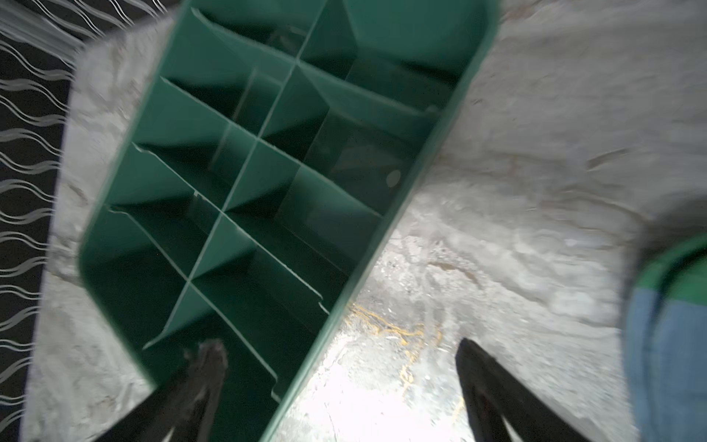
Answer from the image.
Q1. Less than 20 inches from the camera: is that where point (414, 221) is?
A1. Yes.

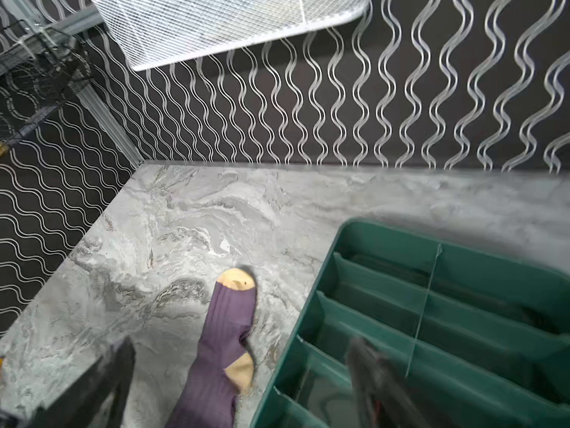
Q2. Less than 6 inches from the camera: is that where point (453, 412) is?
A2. No.

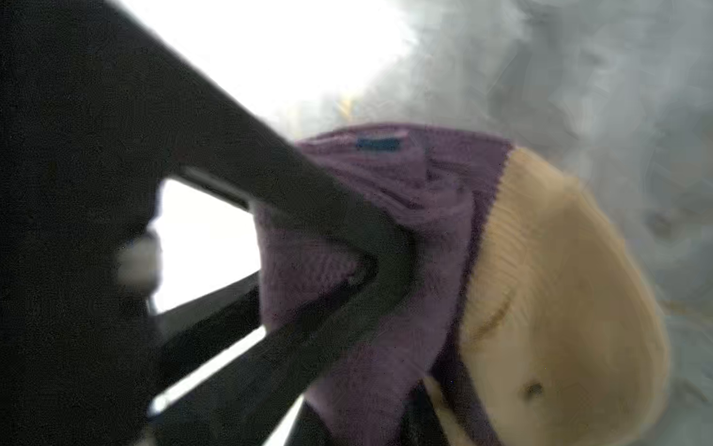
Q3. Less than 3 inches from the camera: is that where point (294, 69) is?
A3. No.

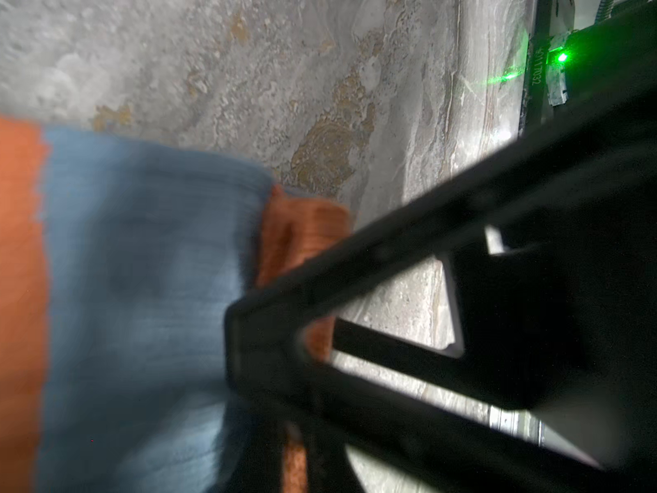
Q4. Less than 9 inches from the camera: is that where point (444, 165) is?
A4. Yes.

